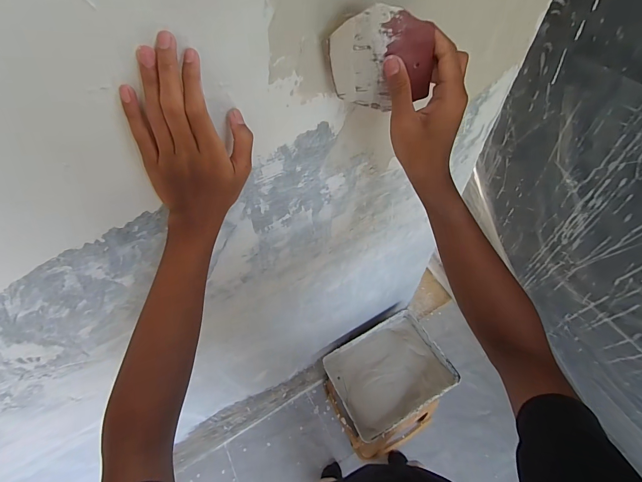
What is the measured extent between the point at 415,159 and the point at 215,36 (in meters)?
0.21

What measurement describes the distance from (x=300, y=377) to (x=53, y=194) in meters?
1.08

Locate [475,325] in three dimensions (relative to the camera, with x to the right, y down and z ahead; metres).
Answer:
(0.193, 0.106, 0.399)

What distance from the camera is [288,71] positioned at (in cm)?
32.0

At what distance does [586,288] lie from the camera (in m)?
0.78

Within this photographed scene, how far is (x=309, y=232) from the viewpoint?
1.752 feet

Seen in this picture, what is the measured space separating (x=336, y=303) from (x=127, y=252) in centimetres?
55.2

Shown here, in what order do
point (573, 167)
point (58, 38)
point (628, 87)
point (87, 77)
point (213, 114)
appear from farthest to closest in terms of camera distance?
point (573, 167)
point (628, 87)
point (213, 114)
point (87, 77)
point (58, 38)

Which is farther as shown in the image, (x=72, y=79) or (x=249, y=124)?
(x=249, y=124)

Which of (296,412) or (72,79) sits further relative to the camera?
(296,412)

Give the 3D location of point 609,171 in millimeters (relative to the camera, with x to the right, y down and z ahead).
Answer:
(519, -125, 573)

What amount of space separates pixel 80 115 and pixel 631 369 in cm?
116.8

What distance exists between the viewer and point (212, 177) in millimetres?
305

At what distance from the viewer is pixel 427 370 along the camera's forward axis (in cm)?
104.9

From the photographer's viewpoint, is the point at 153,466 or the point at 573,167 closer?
the point at 153,466

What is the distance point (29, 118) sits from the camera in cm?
24.5

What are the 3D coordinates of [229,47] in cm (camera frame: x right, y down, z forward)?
(-7.9, -16.8, 27.8)

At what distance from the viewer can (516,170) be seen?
75.9 centimetres

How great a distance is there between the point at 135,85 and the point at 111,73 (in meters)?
0.02

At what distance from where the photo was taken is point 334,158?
44.1 centimetres

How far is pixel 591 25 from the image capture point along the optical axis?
1.567ft

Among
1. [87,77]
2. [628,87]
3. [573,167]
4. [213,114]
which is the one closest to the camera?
[87,77]

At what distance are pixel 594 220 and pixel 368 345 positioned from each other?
698mm
